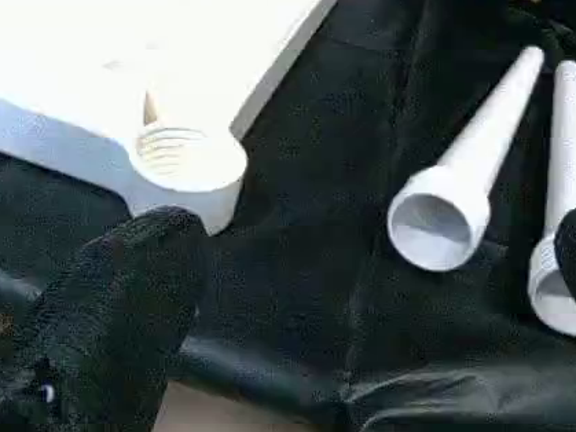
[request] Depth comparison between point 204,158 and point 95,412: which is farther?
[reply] Point 204,158 is more distant.
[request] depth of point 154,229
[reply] Roughly 8.7 cm from the viewpoint.
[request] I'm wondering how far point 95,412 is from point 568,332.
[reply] 27.2 cm
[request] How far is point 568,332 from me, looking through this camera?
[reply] Around 27.7 cm.
